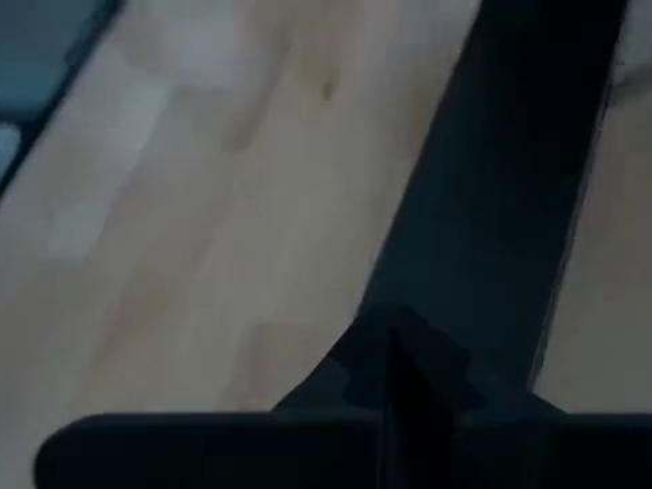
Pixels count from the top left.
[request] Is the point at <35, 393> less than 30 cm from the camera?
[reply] yep
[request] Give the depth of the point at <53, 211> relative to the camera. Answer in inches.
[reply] about 11.6 in
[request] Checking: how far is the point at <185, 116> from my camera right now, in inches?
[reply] about 11.4 in
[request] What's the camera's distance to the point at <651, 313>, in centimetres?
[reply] about 14.3 cm
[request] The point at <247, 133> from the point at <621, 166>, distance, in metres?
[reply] about 0.189 m
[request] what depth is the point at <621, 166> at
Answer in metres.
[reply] about 0.169 m
